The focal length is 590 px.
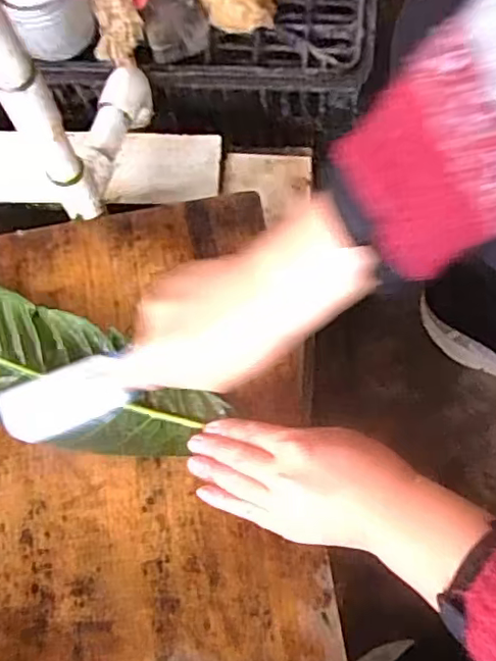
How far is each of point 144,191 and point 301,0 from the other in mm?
252

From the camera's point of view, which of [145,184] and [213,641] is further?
[145,184]

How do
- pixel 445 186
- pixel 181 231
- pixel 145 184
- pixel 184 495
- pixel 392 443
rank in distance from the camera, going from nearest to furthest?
1. pixel 445 186
2. pixel 184 495
3. pixel 181 231
4. pixel 145 184
5. pixel 392 443

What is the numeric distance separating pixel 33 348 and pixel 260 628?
10.87 inches

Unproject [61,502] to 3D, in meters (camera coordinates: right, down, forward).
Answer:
(-0.137, 0.128, 0.430)

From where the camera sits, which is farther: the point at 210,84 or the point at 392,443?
the point at 392,443

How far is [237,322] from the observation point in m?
0.381

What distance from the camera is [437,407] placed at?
29.26 inches

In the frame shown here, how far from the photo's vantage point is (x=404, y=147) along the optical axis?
0.976 feet

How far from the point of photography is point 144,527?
0.417 metres

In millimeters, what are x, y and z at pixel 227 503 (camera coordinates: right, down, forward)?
(-15, 122, 402)

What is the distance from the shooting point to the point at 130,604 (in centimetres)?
39.5

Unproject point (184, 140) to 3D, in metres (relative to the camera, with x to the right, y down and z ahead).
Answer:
(-0.055, -0.164, 0.575)

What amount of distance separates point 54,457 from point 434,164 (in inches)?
12.85

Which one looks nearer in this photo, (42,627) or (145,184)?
(42,627)

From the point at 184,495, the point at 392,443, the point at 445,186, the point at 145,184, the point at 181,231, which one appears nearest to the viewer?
the point at 445,186

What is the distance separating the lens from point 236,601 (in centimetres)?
39.1

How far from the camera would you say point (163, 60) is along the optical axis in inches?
23.72

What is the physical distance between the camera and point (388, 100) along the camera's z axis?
0.313 metres

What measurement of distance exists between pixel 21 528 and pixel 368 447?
25.9cm

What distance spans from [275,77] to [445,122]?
1.106 ft

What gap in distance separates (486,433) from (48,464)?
535mm

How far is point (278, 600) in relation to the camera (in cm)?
38.8
